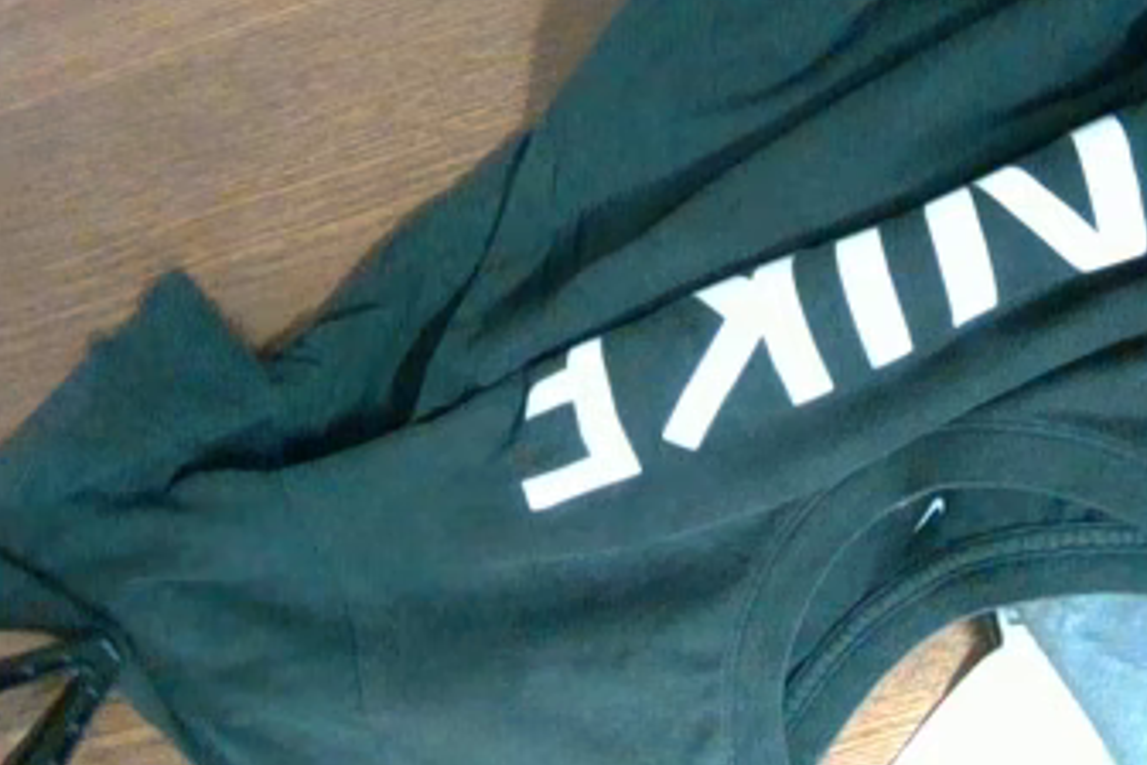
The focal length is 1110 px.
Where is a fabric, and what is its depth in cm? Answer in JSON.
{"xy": [1080, 162], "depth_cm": 37.6}
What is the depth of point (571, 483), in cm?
40.4
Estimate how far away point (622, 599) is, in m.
0.410
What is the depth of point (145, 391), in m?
0.439
